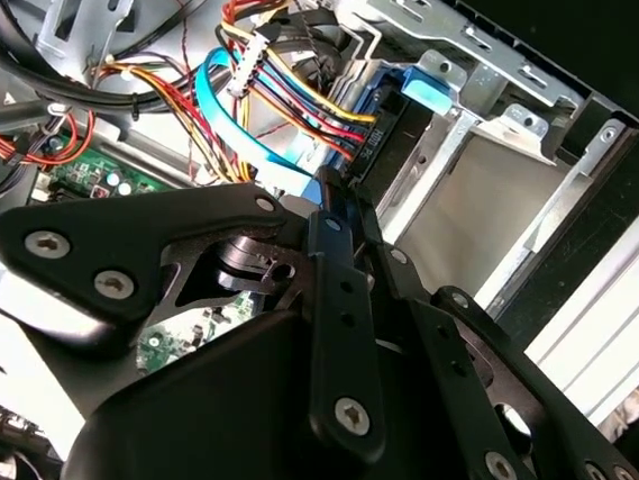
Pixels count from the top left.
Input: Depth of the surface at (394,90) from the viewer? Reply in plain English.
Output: Estimated at 6.1 inches.
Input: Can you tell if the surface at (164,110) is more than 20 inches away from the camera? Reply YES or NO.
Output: NO
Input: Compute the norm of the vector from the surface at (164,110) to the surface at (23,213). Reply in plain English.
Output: approx 7.8 inches
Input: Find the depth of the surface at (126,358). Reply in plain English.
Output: The camera is 2.8 inches from the surface at (126,358).
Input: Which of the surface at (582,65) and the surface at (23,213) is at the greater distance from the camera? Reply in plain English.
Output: Probably the surface at (582,65).
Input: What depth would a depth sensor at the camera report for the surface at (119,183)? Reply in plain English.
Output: 11.8 inches or so.
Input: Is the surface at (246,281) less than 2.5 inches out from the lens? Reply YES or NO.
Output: NO
